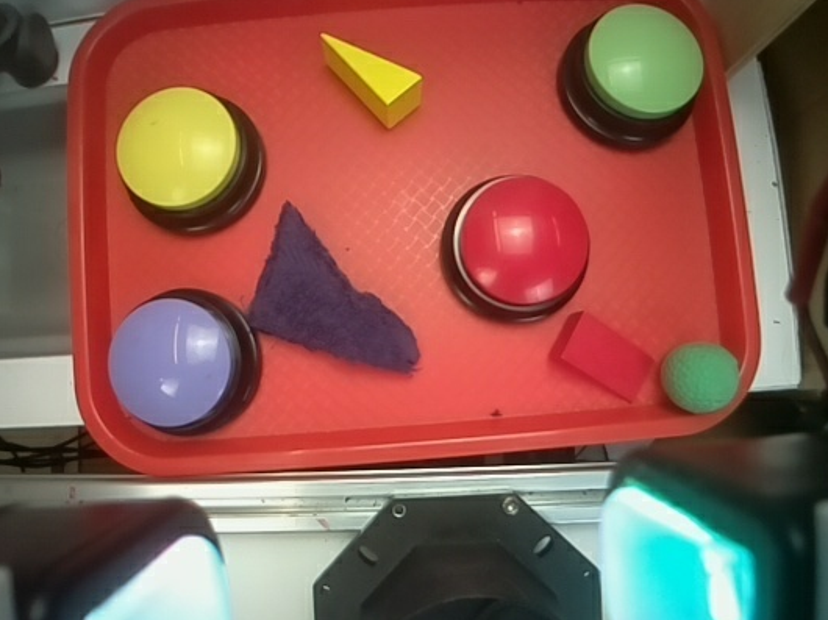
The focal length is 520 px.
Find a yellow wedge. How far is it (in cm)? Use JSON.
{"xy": [372, 78], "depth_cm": 28.9}
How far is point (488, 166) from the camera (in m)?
0.318
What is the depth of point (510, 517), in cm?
26.8
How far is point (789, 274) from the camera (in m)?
0.311
